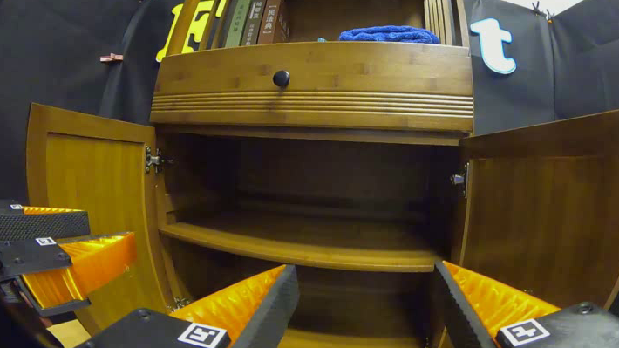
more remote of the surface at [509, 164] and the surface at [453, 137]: The surface at [453, 137].
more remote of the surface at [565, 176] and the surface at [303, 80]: The surface at [303, 80].
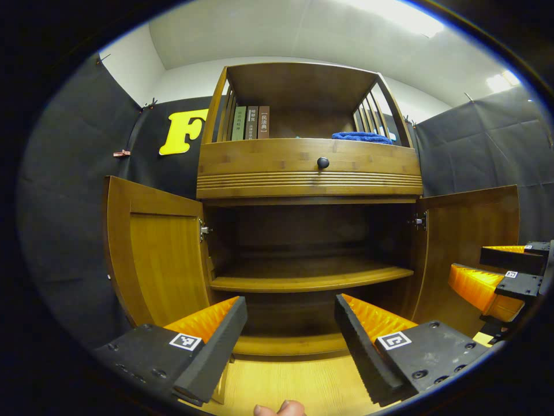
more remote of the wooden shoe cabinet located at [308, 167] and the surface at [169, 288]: The wooden shoe cabinet located at [308, 167].
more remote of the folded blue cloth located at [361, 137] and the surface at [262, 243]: The surface at [262, 243].
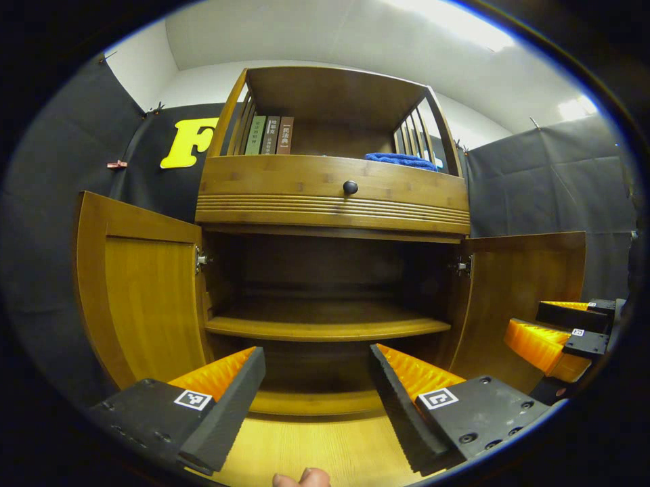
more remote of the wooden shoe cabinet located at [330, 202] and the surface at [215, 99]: The surface at [215, 99].
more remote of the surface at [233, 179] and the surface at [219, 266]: The surface at [219, 266].
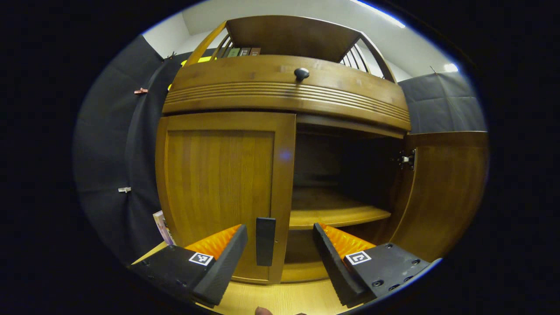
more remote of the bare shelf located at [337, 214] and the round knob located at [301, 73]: The bare shelf.
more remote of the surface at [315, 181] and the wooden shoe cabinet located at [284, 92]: The surface at [315, 181].
